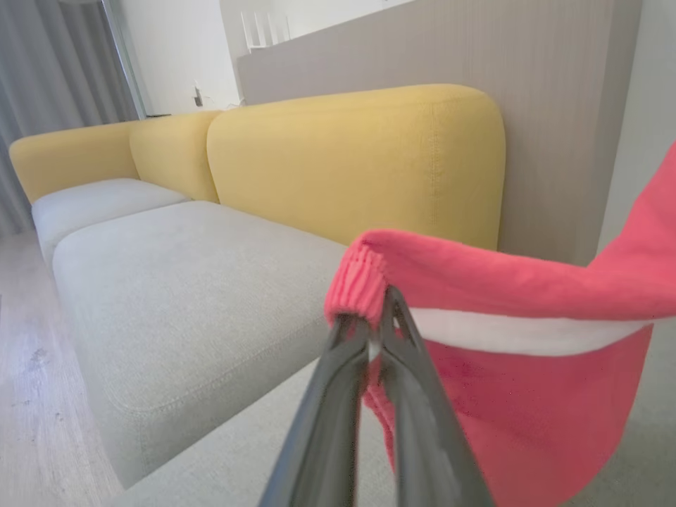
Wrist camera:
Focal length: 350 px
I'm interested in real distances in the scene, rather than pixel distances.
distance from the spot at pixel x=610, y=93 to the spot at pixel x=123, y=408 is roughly 41 inches
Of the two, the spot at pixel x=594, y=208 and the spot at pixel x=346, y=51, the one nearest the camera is the spot at pixel x=594, y=208.
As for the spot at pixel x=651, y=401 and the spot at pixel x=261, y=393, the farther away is the spot at pixel x=261, y=393.
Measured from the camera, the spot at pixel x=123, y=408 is 18 inches away.
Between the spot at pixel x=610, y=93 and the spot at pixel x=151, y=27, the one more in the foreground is the spot at pixel x=610, y=93.
